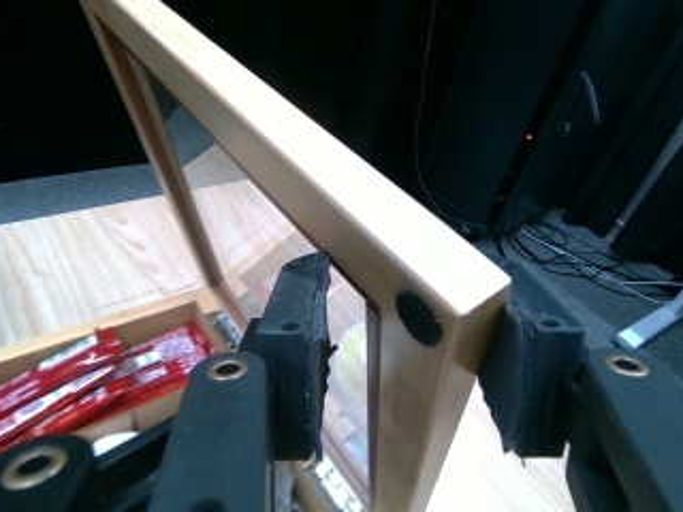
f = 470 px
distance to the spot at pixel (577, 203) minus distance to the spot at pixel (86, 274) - 5.3 feet
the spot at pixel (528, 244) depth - 6.2 feet
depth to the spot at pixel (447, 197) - 5.6 feet
